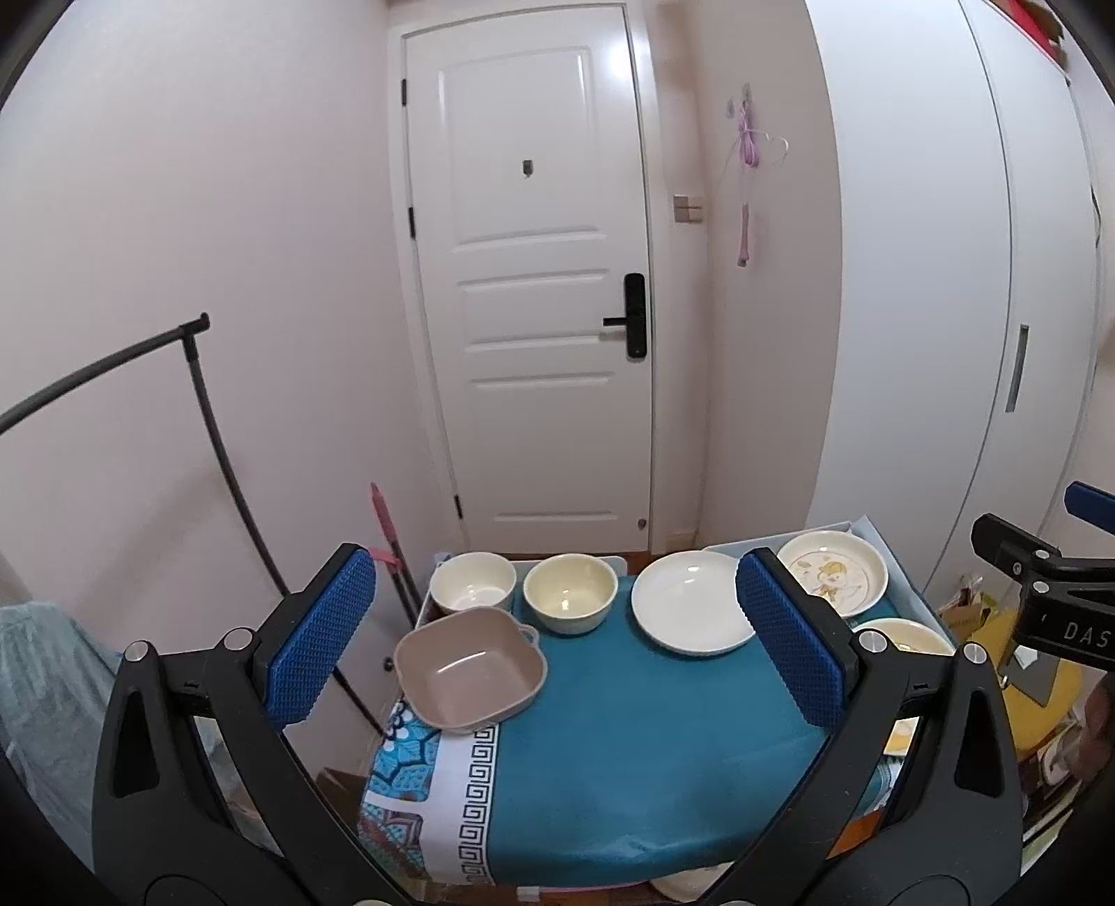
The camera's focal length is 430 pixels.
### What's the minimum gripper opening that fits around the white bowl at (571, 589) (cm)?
12.9 cm.

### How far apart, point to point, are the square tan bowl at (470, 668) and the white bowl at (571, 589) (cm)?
18.5 cm.

